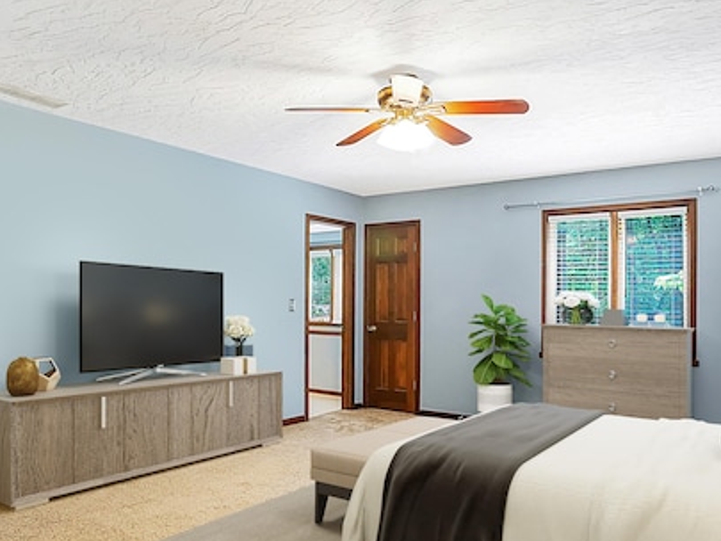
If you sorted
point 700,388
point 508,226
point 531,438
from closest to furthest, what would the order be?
point 531,438 < point 700,388 < point 508,226

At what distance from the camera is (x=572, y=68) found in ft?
10.8

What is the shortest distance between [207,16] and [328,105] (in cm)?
127

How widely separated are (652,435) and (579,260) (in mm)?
3101

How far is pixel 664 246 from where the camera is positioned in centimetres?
543

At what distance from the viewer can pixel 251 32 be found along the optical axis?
2.96m

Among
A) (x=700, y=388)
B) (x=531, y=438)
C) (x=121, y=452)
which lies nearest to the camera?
(x=531, y=438)

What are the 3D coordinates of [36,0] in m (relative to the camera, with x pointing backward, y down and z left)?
(-2.68, -1.13, 1.36)

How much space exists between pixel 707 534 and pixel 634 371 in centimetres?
326

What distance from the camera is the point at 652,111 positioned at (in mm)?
3981

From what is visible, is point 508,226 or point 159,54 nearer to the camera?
point 159,54

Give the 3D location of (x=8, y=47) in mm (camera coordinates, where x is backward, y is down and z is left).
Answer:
(-3155, -1106, 1754)

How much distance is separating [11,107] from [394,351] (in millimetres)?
4350

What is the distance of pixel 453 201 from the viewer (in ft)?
21.5

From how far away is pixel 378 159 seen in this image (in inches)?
211

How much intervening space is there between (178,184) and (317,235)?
3684mm

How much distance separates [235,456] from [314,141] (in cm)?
252

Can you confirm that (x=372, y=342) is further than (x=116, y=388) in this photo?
Yes

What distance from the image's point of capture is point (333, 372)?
8.07 metres

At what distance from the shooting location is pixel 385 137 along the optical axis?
11.7ft

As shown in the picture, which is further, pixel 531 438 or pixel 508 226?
pixel 508 226

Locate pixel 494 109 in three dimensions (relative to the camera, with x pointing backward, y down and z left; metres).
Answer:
(-3.15, -0.81, -0.67)

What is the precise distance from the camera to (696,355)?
5.11 m
